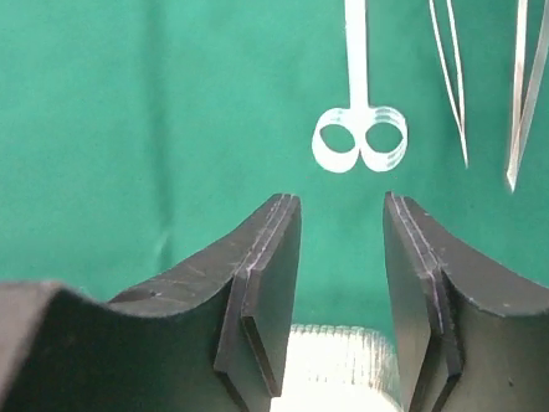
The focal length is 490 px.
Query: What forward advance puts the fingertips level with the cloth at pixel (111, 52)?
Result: 15.1 cm.
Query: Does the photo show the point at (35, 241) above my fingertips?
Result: No.
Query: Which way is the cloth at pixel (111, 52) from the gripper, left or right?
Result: Left.
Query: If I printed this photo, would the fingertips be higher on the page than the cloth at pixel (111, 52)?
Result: No.
